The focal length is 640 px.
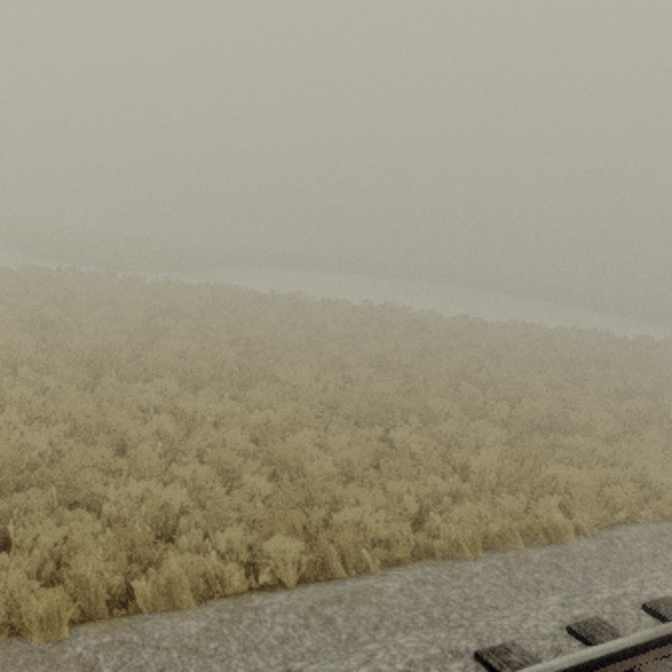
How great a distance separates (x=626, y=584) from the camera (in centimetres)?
712

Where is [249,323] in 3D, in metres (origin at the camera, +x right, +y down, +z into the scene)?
(-3.00, -0.42, 21.35)

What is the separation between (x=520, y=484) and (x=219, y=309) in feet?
49.2

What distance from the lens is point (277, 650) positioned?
201 inches

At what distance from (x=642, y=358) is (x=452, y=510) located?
18226 mm

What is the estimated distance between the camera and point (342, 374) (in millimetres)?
15186

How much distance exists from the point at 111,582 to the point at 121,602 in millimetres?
374

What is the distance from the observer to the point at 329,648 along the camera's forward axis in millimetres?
5258

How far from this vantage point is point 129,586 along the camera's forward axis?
616 centimetres

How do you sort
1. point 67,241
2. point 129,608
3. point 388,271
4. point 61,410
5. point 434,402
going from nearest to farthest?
point 129,608
point 61,410
point 434,402
point 67,241
point 388,271

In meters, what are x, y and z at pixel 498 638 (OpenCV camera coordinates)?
(1.27, 2.45, 5.62)

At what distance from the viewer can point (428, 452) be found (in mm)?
10741

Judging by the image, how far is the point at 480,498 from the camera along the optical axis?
9.63m

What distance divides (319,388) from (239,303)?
1170cm

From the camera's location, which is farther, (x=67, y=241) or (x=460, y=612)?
(x=67, y=241)

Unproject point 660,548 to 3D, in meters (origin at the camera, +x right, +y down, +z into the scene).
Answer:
(3.77, 2.50, 8.41)

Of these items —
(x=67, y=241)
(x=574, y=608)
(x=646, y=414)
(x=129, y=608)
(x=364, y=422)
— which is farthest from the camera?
(x=67, y=241)

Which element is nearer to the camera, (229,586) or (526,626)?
(526,626)

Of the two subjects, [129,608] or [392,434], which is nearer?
[129,608]

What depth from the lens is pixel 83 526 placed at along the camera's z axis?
20.5ft

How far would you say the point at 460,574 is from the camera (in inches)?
269

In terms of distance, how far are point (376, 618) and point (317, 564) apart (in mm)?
1153
